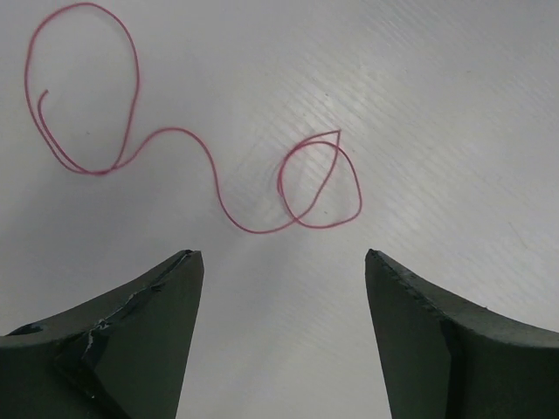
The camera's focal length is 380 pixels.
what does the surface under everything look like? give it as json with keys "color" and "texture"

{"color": "light grey", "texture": "smooth and plain"}

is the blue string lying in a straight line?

the string is actually red or pinkish, and it's curled into loops rather than straight.

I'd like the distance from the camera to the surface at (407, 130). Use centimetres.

About 22.9 cm.

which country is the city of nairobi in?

nairobi is in kenya.

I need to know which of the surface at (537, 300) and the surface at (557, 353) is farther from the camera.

The surface at (537, 300).

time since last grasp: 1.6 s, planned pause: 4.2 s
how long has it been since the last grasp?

it's been 1.6 s since the last grasp.

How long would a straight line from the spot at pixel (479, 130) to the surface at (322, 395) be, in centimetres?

About 20.3 cm.

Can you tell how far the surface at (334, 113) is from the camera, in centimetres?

About 22.3 cm.

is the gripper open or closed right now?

it's open, with a clear gap between the two dark fingers.

